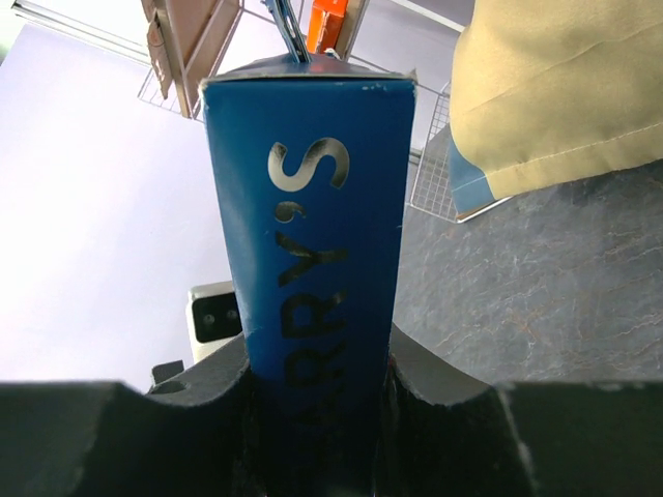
How much farther from the camera is pixel (85, 273) than pixel (586, 140)?
Approx. 61.7 centimeters.

How much farther from the camera is pixel (39, 335) than pixel (497, 269)?
Approx. 34.2 centimeters.

How much farther from the camera is pixel (600, 171) than pixel (622, 473)?
Approx. 19.4 centimeters.

Could you estimate how far pixel (390, 137) is from the camera?
Approx. 6.3 centimeters.

Next, the distance between pixel (600, 171) and pixel (497, 269).
Approx. 25.0 centimeters.

Could you tell me how far apart pixel (586, 140) and pixel (39, 335) really are?
Approx. 95.7 centimeters.

